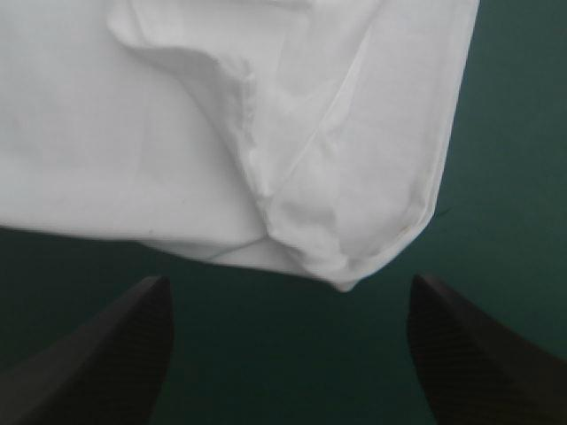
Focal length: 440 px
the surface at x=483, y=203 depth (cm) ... 23.3
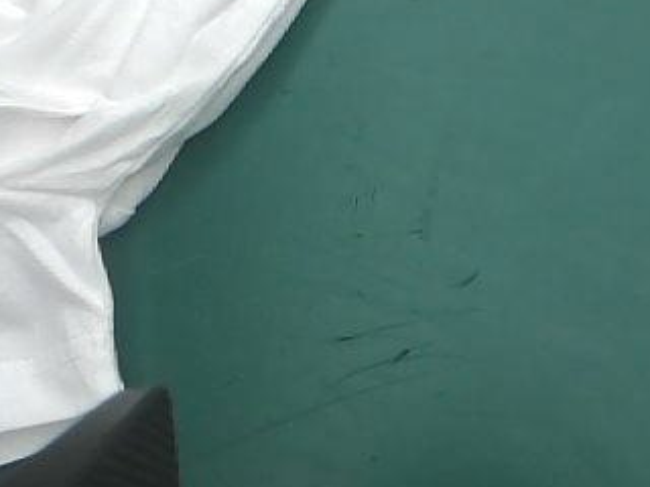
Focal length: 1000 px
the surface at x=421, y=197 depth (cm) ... 33.4
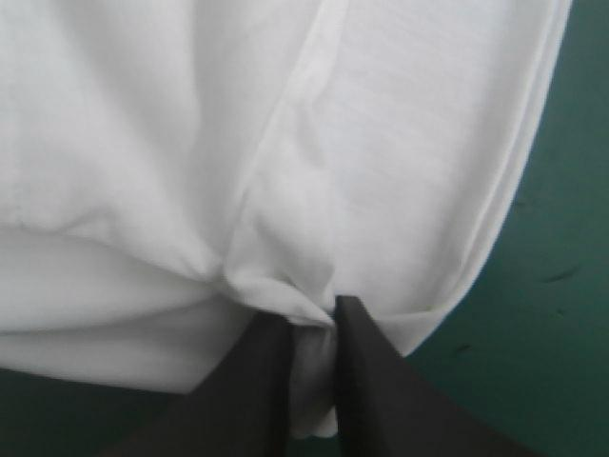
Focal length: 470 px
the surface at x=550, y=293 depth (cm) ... 11.5
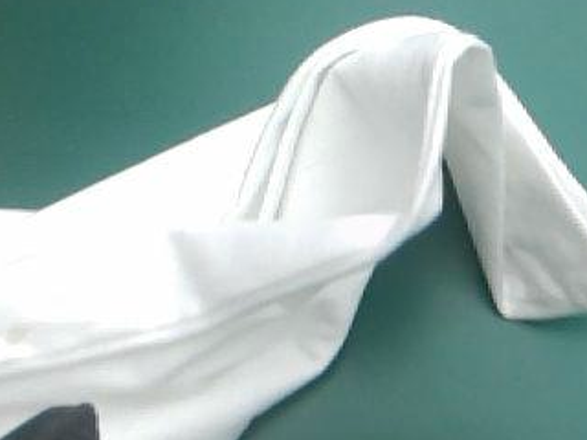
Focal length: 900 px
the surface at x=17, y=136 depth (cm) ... 29.3
